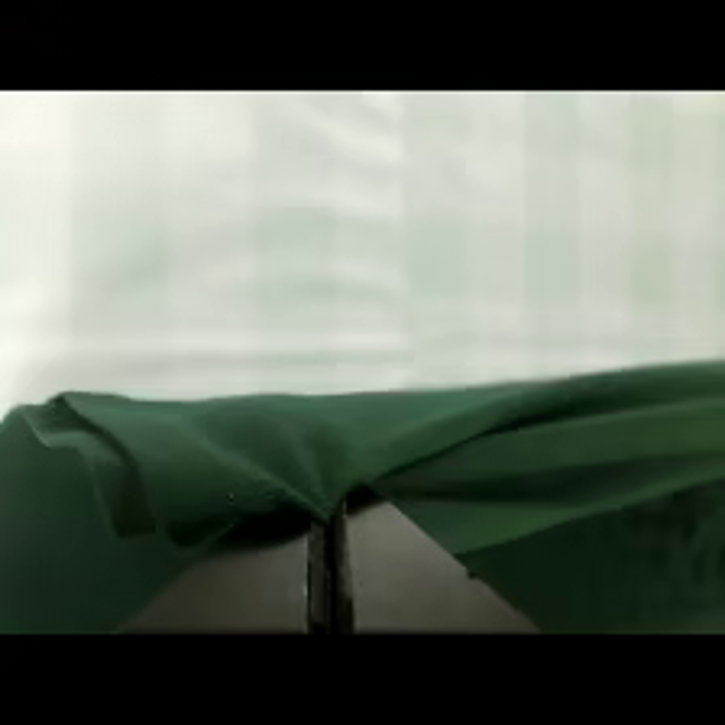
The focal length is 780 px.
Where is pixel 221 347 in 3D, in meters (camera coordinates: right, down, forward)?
(-0.049, -0.011, 0.330)

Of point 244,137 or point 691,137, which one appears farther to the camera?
point 691,137

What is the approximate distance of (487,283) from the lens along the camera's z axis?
394mm

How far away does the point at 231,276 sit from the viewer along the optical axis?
33.2 centimetres

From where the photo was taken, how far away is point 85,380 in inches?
11.97

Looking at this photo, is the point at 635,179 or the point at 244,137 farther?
the point at 635,179

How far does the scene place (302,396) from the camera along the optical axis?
0.33 meters

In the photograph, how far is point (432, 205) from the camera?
37.8 centimetres

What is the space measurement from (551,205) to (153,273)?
0.22 meters

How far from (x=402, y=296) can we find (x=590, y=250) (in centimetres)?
12.4

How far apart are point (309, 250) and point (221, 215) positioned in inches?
1.68

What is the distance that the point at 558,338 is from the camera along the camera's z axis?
0.41m

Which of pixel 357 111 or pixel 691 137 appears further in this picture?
pixel 691 137

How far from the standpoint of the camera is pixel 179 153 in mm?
321

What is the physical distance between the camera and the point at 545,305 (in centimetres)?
41.1

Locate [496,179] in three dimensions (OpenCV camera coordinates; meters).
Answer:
(0.081, -0.100, 0.396)

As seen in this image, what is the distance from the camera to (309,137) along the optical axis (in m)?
0.35

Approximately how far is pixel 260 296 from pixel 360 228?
60 mm

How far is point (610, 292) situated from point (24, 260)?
303mm

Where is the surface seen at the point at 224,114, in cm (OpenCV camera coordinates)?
(-4.8, -11.1, 33.0)

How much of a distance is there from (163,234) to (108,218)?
2.3cm
